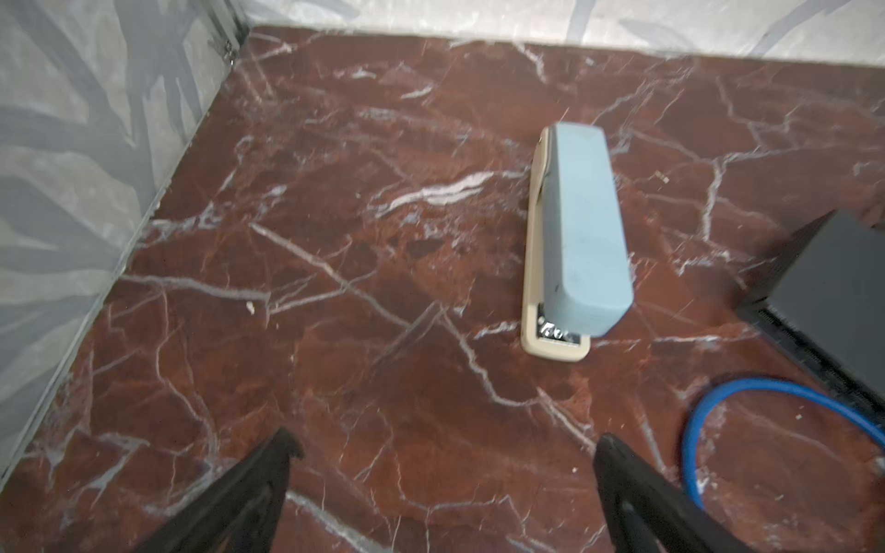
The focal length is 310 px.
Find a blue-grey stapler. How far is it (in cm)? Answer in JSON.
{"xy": [575, 238], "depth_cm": 15.6}
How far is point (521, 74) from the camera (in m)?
0.303
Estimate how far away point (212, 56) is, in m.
0.352
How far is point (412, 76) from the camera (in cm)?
30.1
